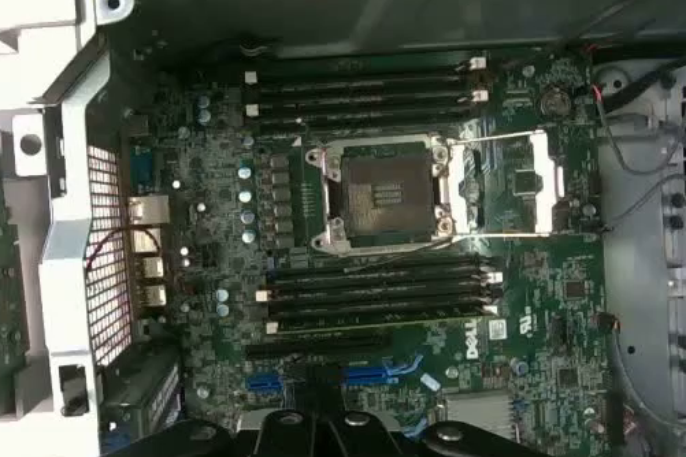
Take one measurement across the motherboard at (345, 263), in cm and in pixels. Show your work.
Real size ~ 30.3 cm
Edge pixels: (139, 271), (601, 254)
Size in the image = sqrt((601 - 139)**2 + (271 - 254)**2) = 462 px
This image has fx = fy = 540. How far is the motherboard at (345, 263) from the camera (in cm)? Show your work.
Distance = focal length * real size / size in the image = 540 * 30.3 / 462 = 35.4 cm
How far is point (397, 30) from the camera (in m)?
0.31
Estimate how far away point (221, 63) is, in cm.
34.6
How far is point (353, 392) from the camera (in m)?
0.35
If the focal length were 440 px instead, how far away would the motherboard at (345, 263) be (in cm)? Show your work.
Distance = focal length * real size / size in the image = 440 * 30.3 / 462 = 28.9 cm
